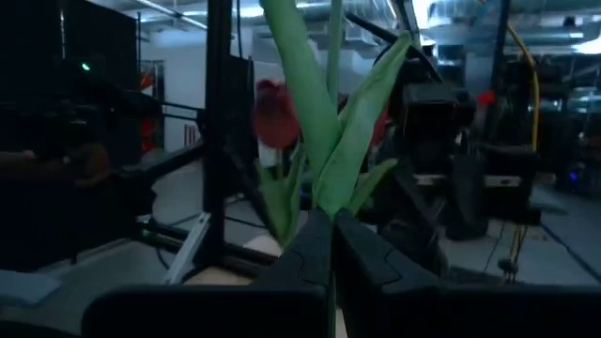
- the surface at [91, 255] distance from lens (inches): 85.4
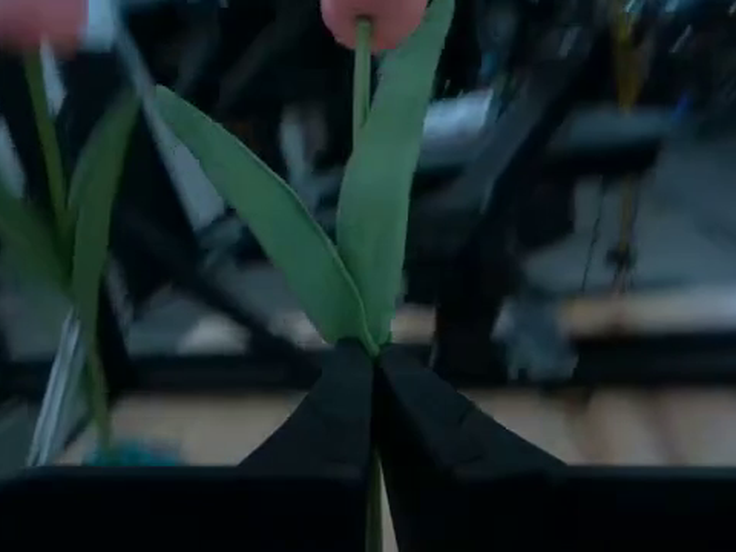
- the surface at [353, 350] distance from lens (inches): 3.9
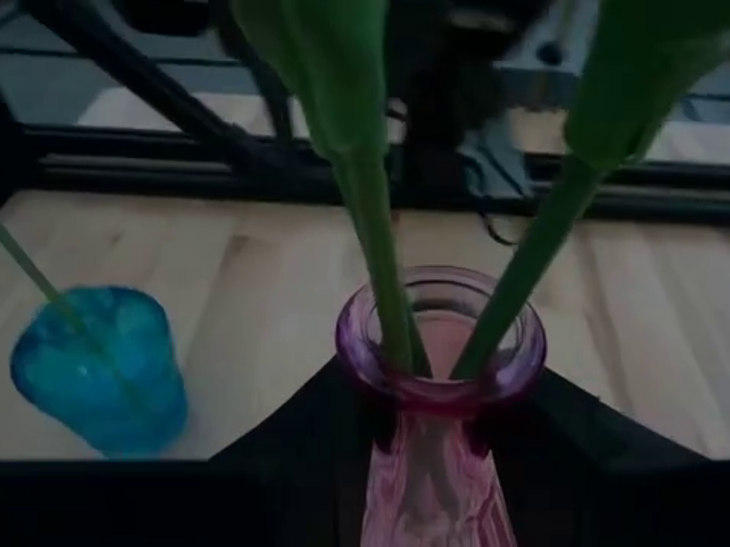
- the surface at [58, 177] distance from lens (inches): 16.9
